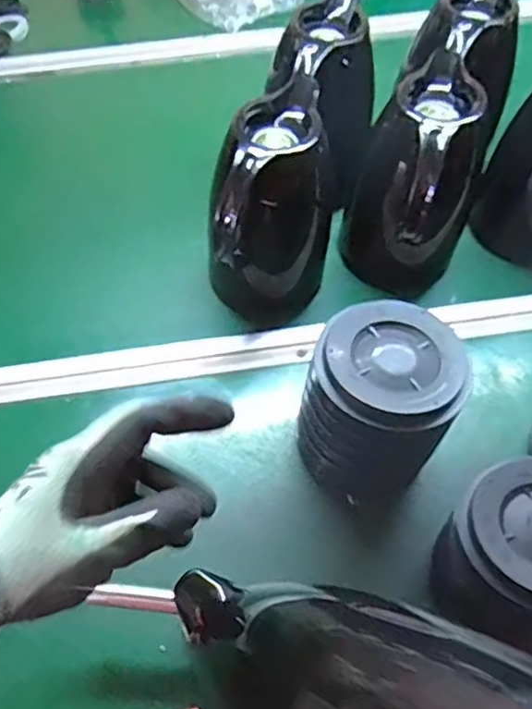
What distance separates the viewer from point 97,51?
0.967 metres

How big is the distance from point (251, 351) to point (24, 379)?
0.239 meters

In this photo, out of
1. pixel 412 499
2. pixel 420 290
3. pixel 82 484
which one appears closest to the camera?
pixel 82 484

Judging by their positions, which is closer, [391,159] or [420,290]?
[391,159]

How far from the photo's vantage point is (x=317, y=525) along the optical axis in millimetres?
596

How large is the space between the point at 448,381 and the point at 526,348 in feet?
0.790

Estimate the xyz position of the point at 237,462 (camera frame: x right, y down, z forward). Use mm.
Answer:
(-28, 104, 614)

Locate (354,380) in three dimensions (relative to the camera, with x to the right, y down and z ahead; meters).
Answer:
(0.067, 0.021, 0.510)

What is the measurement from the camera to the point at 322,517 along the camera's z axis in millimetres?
599

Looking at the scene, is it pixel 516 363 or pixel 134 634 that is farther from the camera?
pixel 516 363

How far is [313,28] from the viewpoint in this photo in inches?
27.32

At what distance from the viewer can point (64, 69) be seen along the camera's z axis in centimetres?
92.7

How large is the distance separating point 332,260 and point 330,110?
0.542 ft

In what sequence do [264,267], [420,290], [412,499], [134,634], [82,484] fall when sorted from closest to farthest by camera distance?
1. [82,484]
2. [134,634]
3. [412,499]
4. [264,267]
5. [420,290]

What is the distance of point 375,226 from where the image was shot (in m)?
0.712

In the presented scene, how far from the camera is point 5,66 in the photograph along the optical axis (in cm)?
93.8

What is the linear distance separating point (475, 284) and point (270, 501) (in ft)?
1.320

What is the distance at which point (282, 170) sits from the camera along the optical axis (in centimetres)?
62.0

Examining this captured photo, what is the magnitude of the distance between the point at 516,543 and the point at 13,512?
1.207 ft

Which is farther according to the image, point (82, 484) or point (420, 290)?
point (420, 290)

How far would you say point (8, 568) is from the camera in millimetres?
269

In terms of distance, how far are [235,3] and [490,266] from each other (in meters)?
0.561

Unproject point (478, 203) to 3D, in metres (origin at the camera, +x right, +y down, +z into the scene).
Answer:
(0.244, -0.172, 0.789)
